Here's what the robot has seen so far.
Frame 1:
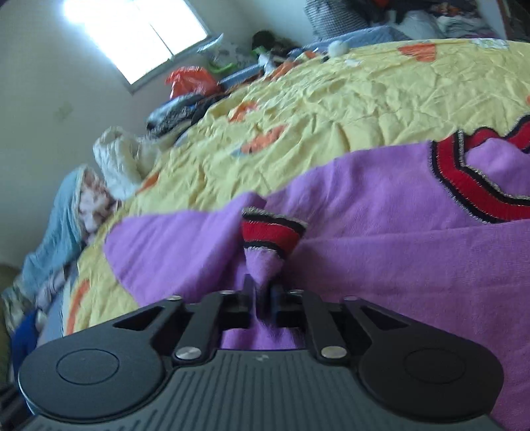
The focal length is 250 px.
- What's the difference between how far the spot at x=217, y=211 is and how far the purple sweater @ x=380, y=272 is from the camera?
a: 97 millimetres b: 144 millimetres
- b: 144 millimetres
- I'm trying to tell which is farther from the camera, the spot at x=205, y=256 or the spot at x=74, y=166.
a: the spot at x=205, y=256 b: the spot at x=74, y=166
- b: the spot at x=74, y=166
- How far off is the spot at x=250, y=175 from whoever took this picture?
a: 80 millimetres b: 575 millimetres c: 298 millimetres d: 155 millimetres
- c: 298 millimetres
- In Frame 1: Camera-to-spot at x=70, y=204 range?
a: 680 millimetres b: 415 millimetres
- a: 680 millimetres
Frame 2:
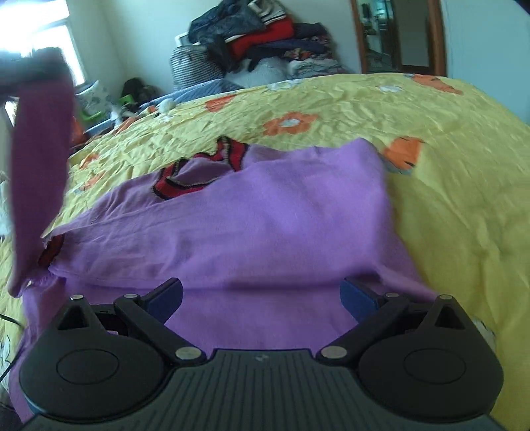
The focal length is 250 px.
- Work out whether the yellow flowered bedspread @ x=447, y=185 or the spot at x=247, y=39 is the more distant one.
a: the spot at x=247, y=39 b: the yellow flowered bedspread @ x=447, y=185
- a: the spot at x=247, y=39
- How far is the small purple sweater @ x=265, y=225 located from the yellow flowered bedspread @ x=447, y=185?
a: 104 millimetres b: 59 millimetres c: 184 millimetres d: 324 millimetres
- c: 184 millimetres
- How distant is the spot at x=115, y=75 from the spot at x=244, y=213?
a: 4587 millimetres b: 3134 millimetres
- b: 3134 millimetres
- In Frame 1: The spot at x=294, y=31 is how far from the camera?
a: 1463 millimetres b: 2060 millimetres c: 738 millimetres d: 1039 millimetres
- b: 2060 millimetres
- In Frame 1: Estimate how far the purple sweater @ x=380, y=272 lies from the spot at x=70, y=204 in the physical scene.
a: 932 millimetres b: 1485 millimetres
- a: 932 millimetres
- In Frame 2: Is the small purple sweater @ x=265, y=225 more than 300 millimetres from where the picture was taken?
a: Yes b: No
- b: No
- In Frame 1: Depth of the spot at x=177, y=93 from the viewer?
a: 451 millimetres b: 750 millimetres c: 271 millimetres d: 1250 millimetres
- d: 1250 millimetres
